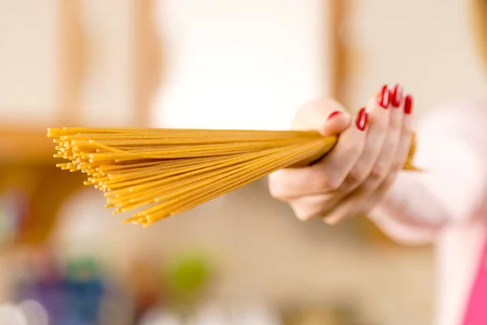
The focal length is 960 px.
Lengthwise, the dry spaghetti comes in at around 23.5cm.
